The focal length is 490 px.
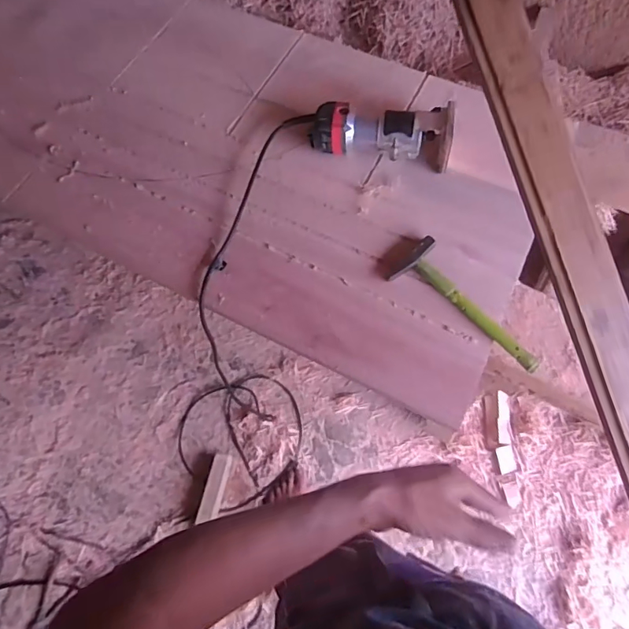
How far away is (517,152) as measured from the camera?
0.386 metres

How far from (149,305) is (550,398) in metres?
1.157

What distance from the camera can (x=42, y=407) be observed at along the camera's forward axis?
142.1 cm

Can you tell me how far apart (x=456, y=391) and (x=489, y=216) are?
0.905 ft

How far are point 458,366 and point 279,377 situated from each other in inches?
32.33

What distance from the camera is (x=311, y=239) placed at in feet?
2.490

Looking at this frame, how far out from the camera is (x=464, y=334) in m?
0.688

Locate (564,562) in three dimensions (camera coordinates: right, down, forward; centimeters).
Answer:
(61.1, 59.0, 123.4)

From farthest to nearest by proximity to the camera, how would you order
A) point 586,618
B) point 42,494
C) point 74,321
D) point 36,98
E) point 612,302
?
point 74,321 → point 42,494 → point 586,618 → point 36,98 → point 612,302

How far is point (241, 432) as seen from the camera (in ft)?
4.507

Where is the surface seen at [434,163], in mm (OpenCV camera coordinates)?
(195, -249, 768)

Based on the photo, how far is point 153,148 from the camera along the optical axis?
0.838m

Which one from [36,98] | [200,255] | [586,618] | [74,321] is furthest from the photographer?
[74,321]

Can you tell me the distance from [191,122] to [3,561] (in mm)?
1144

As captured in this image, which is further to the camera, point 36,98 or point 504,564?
point 504,564

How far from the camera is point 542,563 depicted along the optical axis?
1245mm

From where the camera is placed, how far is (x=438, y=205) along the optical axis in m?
0.752

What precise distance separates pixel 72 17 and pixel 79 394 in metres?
0.960

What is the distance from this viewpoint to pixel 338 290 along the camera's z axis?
2.378 feet

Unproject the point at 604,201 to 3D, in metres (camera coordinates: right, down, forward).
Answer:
(0.557, -0.222, 0.899)

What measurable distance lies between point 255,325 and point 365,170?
0.314m

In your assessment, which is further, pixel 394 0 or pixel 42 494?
pixel 42 494
